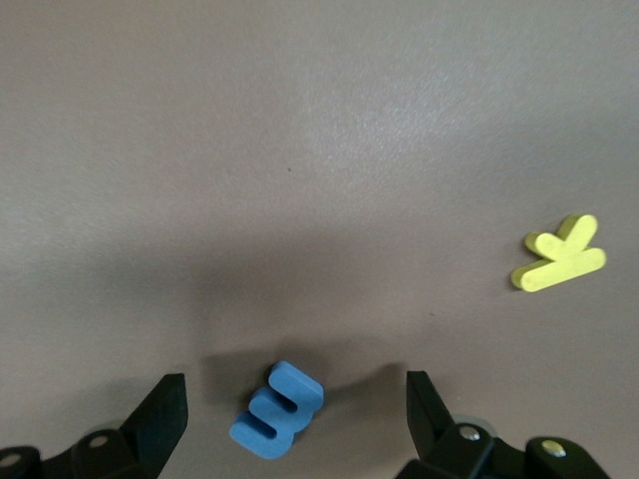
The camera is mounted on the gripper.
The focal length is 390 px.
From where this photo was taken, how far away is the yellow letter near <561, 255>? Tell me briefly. From the lens, the yellow letter near <561, 255> is about 147 mm away.
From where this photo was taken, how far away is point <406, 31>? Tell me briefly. From the lens, point <406, 31> is about 144 mm away.
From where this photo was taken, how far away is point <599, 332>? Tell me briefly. From the lens, point <599, 332> is about 159 mm away.
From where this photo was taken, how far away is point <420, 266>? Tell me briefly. From the lens, point <420, 266> is about 154 mm away.
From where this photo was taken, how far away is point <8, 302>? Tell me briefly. From the lens, point <8, 302> is about 153 mm away.
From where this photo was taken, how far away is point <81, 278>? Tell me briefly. From the lens, point <81, 278> is about 153 mm away.
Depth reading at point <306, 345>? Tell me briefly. Point <306, 345> is at a depth of 157 mm.
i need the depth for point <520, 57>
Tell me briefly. Looking through the camera, point <520, 57> is about 146 mm away.
